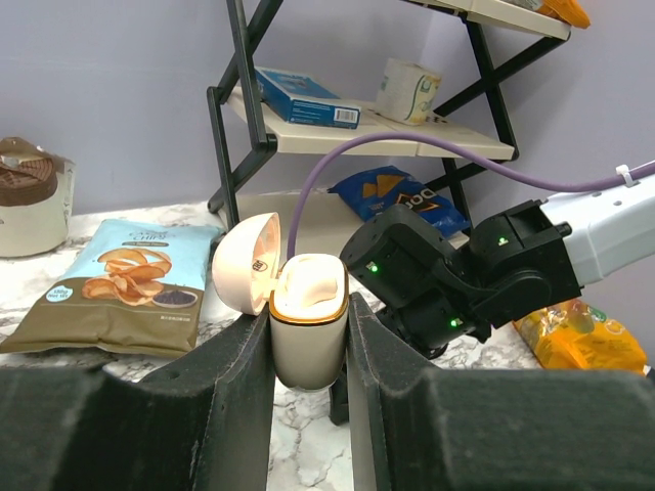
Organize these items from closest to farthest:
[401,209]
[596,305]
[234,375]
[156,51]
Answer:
1. [234,375]
2. [401,209]
3. [156,51]
4. [596,305]

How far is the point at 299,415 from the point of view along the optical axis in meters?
0.444

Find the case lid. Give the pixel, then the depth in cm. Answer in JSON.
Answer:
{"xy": [246, 269], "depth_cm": 10.6}

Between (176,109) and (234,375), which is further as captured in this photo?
(176,109)

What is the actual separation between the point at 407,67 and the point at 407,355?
2.282 feet

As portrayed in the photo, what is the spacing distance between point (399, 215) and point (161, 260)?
1.189ft

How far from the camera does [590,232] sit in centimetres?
27.4

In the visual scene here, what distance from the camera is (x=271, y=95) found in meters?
0.599

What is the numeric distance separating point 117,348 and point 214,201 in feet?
1.141

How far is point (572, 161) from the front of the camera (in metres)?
0.724

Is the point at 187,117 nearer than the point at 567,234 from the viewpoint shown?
No

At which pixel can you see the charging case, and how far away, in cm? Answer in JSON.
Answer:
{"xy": [306, 338], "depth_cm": 10.7}

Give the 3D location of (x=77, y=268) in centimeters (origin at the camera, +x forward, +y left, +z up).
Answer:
(50.8, 32.4, -2.3)

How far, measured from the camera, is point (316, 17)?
2.454 feet

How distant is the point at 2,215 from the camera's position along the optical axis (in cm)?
50.4

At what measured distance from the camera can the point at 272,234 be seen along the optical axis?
14.3 cm

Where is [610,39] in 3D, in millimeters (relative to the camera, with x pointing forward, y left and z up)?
(649, -458, 345)

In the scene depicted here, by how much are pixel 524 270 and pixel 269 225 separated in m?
0.218

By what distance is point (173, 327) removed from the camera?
46.2 cm
